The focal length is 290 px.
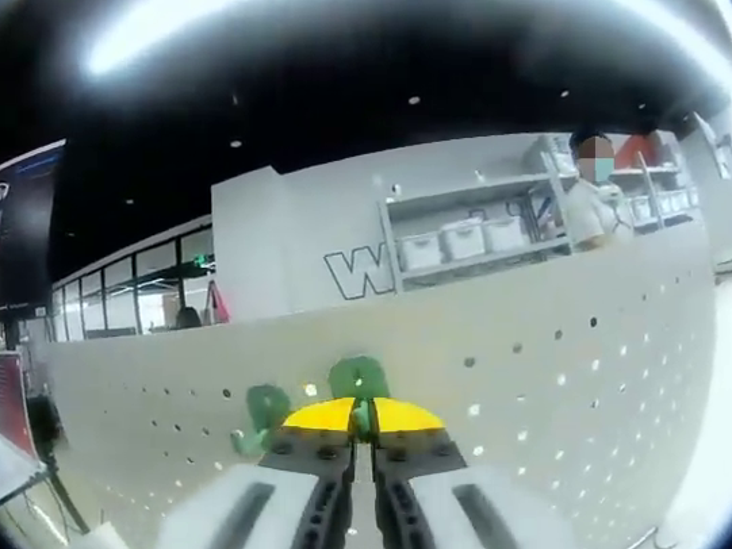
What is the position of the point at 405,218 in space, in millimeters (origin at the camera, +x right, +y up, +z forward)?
(347, 492, 2474)

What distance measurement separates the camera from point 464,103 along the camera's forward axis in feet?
7.48

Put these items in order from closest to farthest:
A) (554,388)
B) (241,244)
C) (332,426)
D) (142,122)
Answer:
(332,426), (554,388), (142,122), (241,244)

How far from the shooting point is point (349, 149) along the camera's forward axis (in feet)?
9.07

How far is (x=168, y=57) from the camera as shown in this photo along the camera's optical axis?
1.12 metres

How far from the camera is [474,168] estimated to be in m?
2.68

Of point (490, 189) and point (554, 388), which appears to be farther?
point (490, 189)

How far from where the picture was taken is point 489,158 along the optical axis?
2.68 meters

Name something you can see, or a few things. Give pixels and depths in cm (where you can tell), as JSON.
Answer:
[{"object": "green hook", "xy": [359, 375], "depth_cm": 12.5}, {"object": "plate", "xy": [559, 365], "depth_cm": 12.0}, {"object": "standing person", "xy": [593, 203]}]

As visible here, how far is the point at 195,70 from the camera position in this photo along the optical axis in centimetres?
133.8

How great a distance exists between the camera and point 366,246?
8.815ft

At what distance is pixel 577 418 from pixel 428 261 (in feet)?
6.32

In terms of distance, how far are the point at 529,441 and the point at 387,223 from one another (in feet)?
6.43

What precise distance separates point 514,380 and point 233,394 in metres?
0.15

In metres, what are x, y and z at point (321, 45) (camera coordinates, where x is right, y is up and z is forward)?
(-0.294, 1.551, 1.463)

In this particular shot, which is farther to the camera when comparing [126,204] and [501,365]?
[126,204]

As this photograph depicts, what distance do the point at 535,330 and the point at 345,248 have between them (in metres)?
2.60

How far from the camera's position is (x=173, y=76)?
129.9 cm
